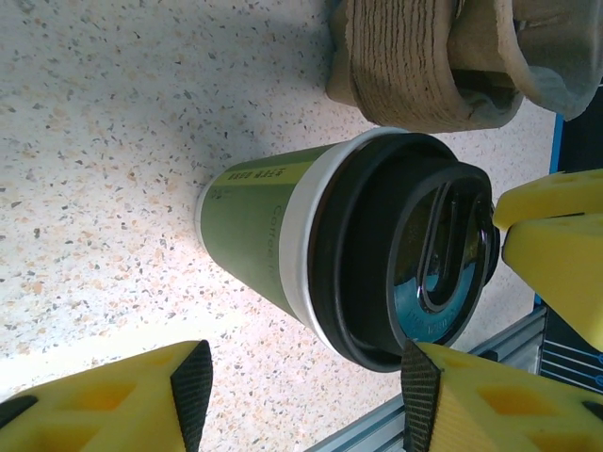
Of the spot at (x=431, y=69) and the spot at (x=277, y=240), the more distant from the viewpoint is the spot at (x=431, y=69).
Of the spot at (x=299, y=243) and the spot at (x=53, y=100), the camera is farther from the spot at (x=53, y=100).
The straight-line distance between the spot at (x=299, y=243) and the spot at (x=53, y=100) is 12.9 cm.
